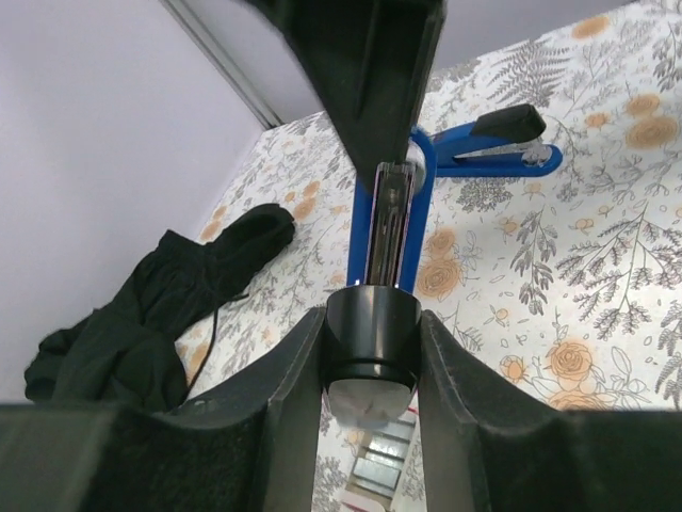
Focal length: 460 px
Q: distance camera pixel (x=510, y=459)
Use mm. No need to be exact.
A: I'd say 45 mm.
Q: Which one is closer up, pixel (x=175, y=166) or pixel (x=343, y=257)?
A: pixel (x=343, y=257)
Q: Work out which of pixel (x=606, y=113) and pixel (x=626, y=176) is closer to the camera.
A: Pixel (x=626, y=176), by the look of it.
